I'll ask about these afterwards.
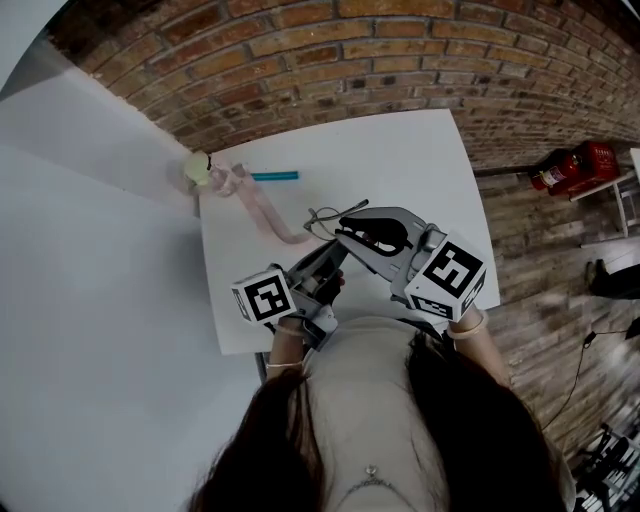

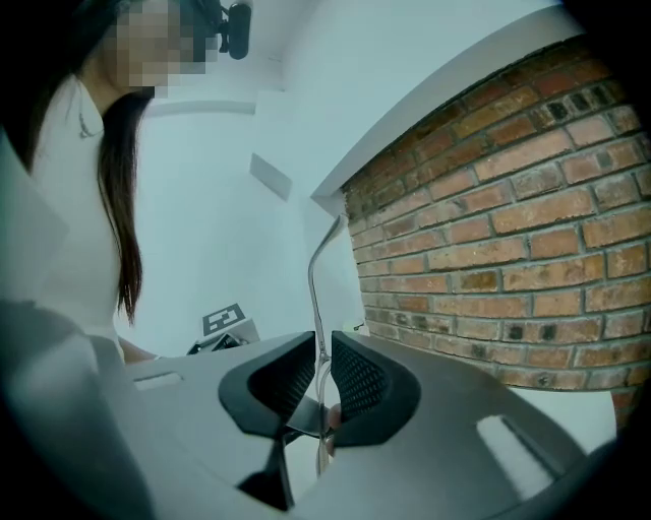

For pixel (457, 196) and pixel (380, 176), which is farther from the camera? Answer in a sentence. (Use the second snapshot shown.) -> Pixel (380, 176) is further.
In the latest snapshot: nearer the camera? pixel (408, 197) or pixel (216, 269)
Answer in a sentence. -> Pixel (408, 197) is closer to the camera.
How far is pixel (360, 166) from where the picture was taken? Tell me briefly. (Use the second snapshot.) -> About 46.0 centimetres from the camera.
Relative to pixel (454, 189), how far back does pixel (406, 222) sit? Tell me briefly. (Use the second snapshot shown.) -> Just about 13.3 centimetres.
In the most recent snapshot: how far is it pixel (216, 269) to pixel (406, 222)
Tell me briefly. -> About 69.4 centimetres.
